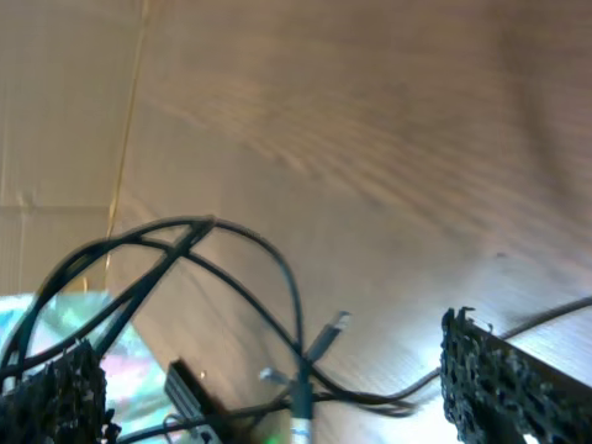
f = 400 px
Operator: How do the spot at pixel (247, 291) and the spot at pixel (424, 334) compare, which is closer to the camera?
[A] the spot at pixel (424, 334) [B] the spot at pixel (247, 291)
Robot: A
Operator: How do the spot at pixel (310, 120) and the spot at pixel (48, 165) compare, which is closer to the camera?
[A] the spot at pixel (310, 120) [B] the spot at pixel (48, 165)
Robot: A
Operator: How do the spot at pixel (581, 205) and the spot at pixel (204, 395) compare, which is closer to the camera?
[A] the spot at pixel (204, 395) [B] the spot at pixel (581, 205)
Robot: B
Operator: What depth does the camera see the spot at pixel (305, 246) at?
[A] 83.5 cm [B] 46.9 cm [C] 14.8 cm [D] 26.3 cm
Robot: B
Operator: how far the spot at pixel (204, 395) from the spot at pixel (310, 120)
[A] 44.8 cm [B] 87.2 cm
Robot: A
Operator: Say how far the spot at pixel (48, 165) is from the spot at pixel (247, 291).
[A] 49.8 cm [B] 205.5 cm [C] 79.9 cm [D] 128.1 cm
Robot: A
